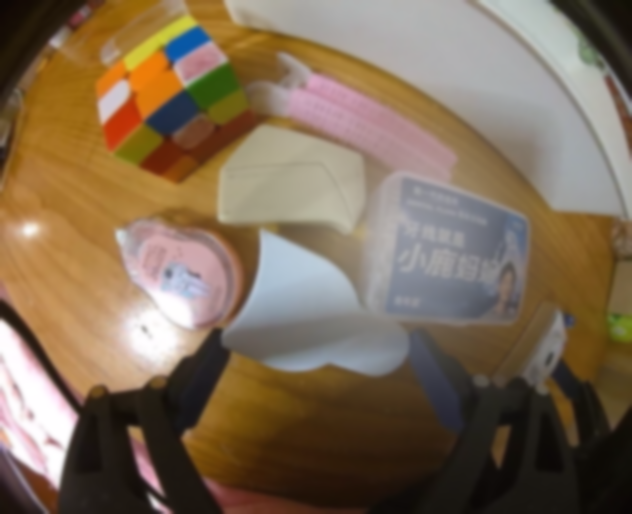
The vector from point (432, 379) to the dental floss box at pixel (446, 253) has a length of 5 cm.
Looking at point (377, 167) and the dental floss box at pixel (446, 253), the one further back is point (377, 167).
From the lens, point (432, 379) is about 8 cm away.
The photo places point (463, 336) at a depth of 13 cm.
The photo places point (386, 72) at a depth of 11 cm.
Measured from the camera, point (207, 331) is 12 cm away.
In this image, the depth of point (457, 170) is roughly 12 cm.
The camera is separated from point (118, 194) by 11 cm.
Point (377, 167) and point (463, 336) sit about 11 cm from each other.
